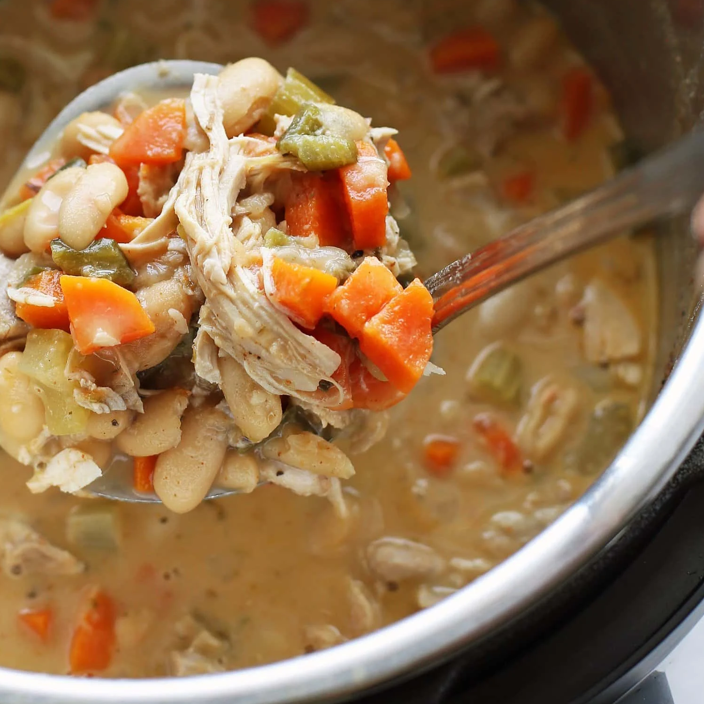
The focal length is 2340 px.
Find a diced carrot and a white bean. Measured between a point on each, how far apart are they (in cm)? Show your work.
Diced carrot: at (401, 336), depth ≈ 29.9 cm
White bean: at (193, 460), depth ≈ 31.6 cm
Offset across the image ≈ 3.2 cm
Depth offset = 31.6 - 29.9 = 1.7 cm
Distance = √(offset across the image² + depth offset²) = √(3.2² + 1.7²) = 3.6 cm
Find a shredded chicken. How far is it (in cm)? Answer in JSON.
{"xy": [240, 274], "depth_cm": 30.1}
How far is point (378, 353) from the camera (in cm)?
30.0
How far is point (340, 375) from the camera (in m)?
0.305
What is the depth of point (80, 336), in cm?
30.8
